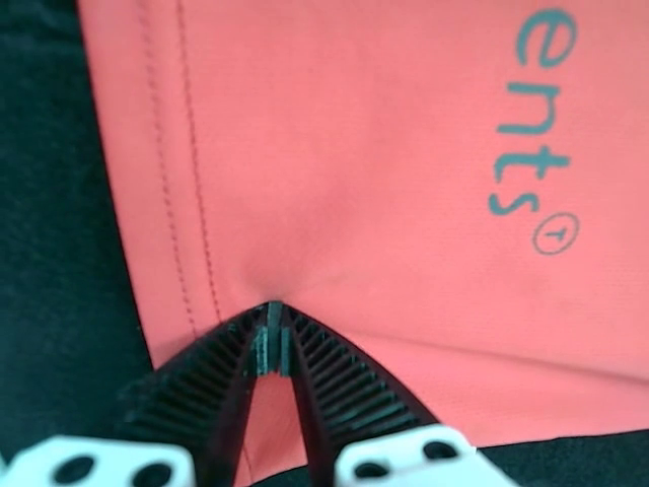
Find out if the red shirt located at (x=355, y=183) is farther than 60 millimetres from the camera Yes
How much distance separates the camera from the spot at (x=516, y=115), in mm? Approx. 122 millimetres
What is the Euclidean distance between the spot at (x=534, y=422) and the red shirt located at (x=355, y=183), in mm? Approx. 120 millimetres
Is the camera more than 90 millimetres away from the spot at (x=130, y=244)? Yes
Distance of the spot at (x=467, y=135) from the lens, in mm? Approx. 121 millimetres
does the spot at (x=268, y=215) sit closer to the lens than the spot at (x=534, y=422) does Yes
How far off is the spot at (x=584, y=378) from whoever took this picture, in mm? Approx. 169 millimetres
